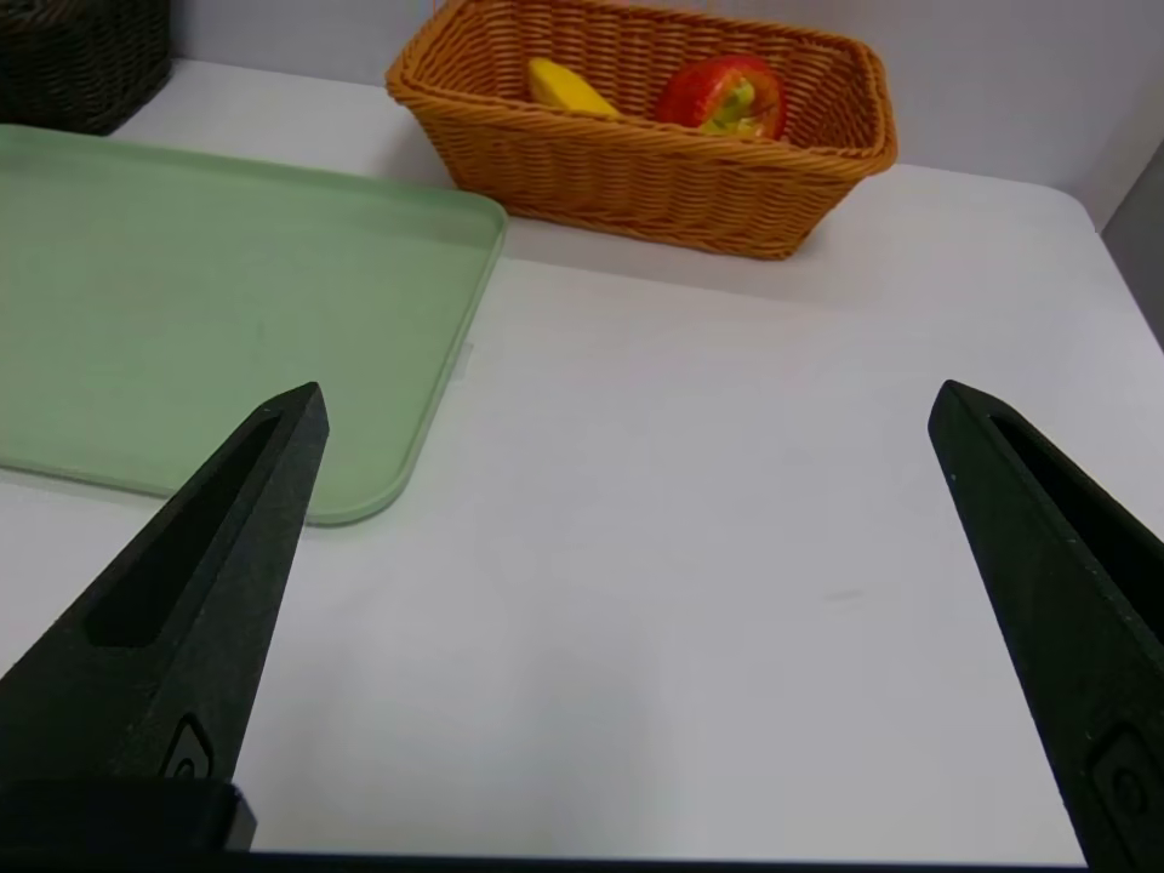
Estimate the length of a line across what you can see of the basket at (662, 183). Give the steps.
Actual size ≈ 28.1 cm
Edges: (388, 86), (895, 159)
Size in pixels = √((895 - 388)² + (159 - 86)²) = 512 px
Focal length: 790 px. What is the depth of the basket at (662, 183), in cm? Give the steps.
Distance = focal length · actual size / size in pixels = 790 · 28.1 / 512 = 43.4 cm
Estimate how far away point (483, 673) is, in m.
0.300
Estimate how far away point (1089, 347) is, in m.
0.464
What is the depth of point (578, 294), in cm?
46.6
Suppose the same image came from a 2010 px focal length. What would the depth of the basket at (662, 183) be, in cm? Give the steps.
Distance = focal length · actual size / size in pixels = 2010 · 28.1 / 512 = 110.3 cm
